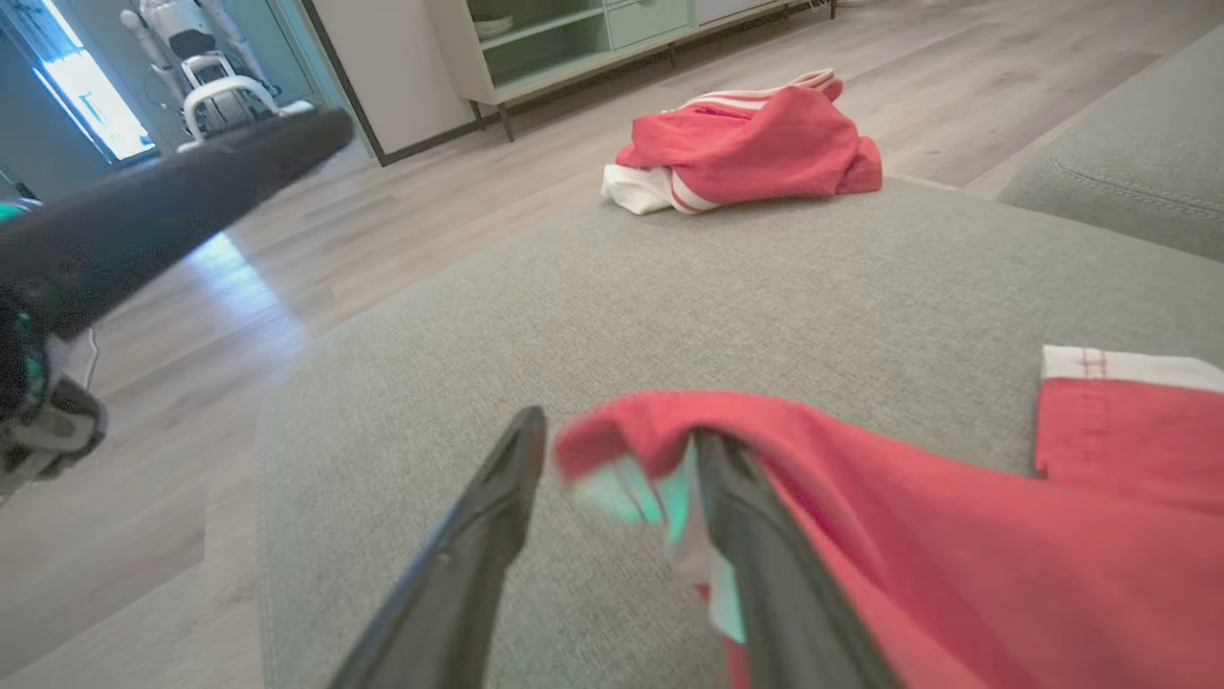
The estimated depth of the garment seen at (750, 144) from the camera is 31 centimetres.
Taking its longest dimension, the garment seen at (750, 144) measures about 18 centimetres.
